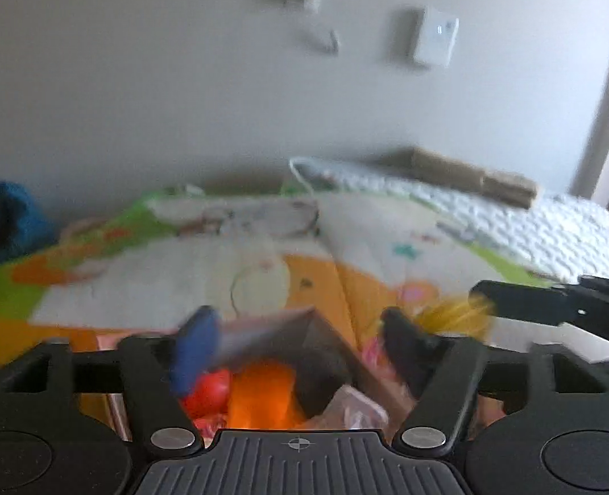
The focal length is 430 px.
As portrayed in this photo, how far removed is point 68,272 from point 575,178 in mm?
1903

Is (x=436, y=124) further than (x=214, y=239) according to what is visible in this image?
Yes

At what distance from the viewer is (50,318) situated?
1.183 feet

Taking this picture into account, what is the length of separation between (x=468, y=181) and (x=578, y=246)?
362 millimetres

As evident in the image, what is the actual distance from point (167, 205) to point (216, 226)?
151 millimetres

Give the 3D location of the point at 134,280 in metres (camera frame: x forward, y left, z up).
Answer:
(0.452, 0.190, -0.039)

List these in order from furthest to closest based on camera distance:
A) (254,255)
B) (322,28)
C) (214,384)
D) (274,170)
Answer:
(274,170) → (322,28) → (254,255) → (214,384)

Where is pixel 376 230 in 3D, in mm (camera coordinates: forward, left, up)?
(645, -110, 26)

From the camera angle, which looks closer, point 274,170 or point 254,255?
point 254,255

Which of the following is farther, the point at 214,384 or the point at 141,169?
the point at 141,169

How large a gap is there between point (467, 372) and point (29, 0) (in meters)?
1.097

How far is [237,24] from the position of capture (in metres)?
0.907

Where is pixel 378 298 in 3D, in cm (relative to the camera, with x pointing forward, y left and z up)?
(49.2, -8.6, -6.1)

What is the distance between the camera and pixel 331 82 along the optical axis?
1.048 m

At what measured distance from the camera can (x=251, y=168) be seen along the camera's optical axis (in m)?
1.094

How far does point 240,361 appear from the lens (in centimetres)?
33.9

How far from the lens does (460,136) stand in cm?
126.3

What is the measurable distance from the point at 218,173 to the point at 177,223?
391 mm

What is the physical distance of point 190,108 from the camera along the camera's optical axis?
97.3cm

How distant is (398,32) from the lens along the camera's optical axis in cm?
103.2

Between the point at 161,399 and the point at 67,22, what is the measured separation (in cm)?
102.9

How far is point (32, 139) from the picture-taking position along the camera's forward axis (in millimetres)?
877

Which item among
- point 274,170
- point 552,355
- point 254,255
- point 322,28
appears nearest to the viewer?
point 552,355
